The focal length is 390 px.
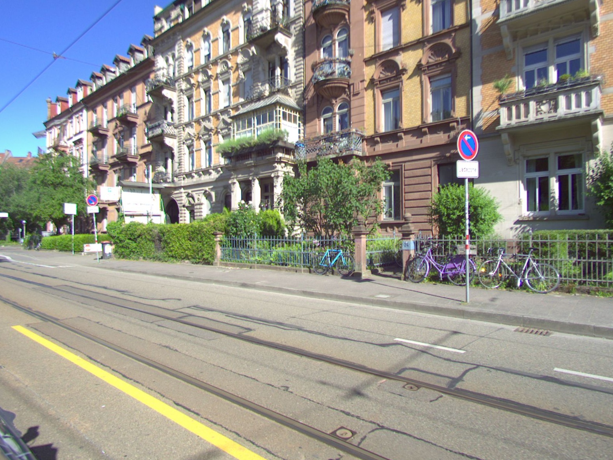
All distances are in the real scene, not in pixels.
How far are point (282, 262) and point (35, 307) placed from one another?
794cm

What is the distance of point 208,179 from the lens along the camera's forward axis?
27336 mm

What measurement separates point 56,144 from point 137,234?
36696mm

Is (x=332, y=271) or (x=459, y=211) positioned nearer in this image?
(x=459, y=211)

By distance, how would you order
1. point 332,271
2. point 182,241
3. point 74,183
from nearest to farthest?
point 332,271, point 182,241, point 74,183

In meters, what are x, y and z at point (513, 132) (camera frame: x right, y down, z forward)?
(7.70, -3.51, 14.56)

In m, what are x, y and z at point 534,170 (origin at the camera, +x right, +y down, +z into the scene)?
(8.64, -2.20, 14.83)

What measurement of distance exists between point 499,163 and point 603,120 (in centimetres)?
331

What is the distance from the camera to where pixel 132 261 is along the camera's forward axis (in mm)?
21641

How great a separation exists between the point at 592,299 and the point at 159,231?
1814cm

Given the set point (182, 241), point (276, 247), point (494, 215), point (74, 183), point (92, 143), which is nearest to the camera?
point (494, 215)

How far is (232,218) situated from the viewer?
16.8 meters

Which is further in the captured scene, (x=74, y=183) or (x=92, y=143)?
(x=92, y=143)

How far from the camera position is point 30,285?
12044mm

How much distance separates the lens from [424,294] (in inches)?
356

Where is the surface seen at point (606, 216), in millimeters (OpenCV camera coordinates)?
(9376, -410, 12306)

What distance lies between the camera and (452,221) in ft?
35.5

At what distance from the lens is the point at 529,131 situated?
14.2m

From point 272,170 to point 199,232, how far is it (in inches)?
209

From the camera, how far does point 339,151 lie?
18.9 metres

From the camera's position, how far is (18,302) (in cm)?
873

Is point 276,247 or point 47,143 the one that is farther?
point 47,143

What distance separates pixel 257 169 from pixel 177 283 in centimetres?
984
